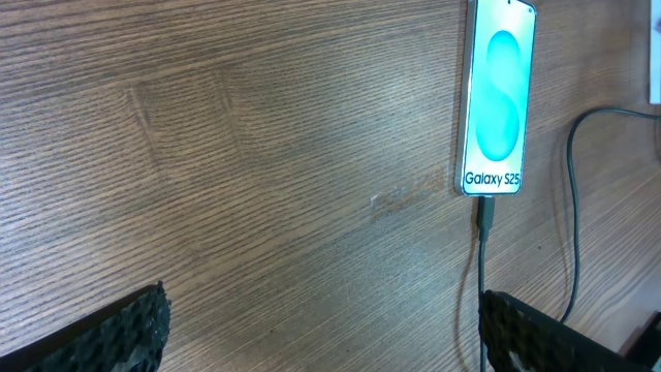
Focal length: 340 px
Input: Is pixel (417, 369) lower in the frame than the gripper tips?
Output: Yes.
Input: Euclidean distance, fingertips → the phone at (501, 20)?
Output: About 23.7 cm.
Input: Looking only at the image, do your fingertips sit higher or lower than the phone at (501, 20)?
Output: Lower.
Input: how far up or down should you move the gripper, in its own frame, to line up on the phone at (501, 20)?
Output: Up 7.5 cm.
